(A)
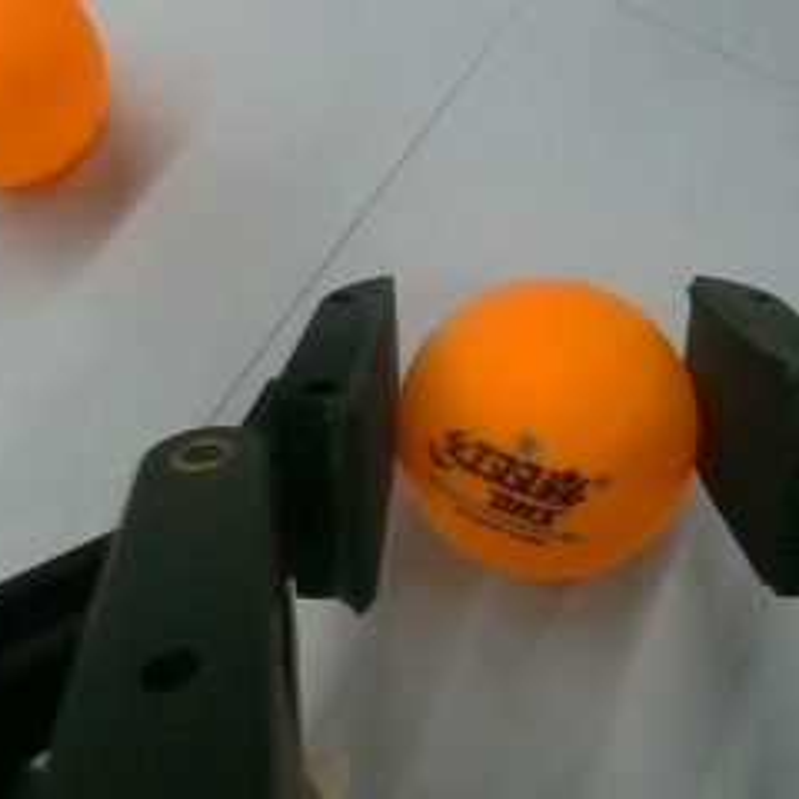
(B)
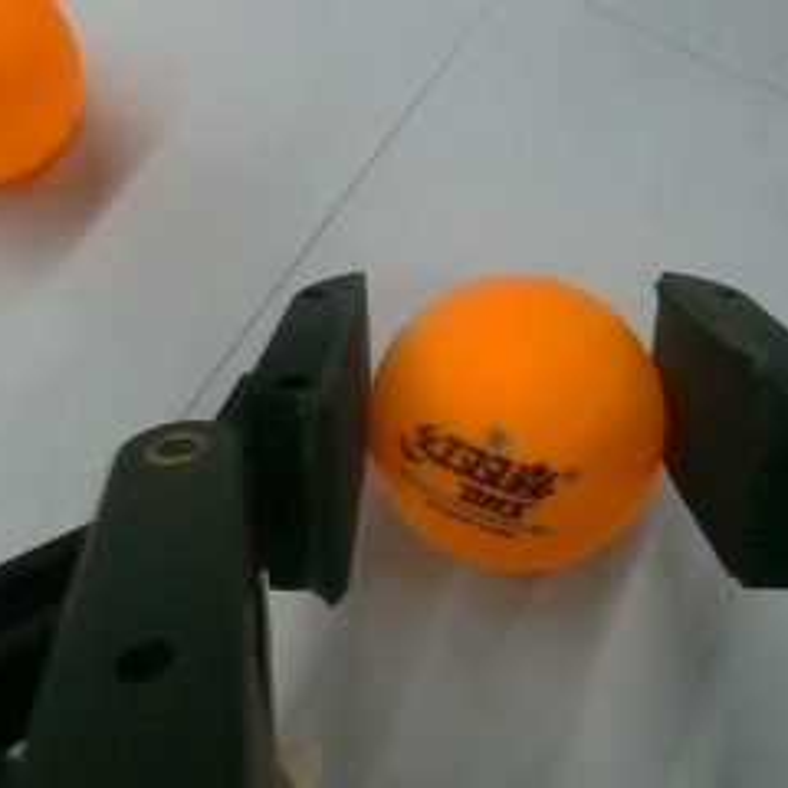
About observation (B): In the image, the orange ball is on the right.
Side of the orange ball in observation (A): right.
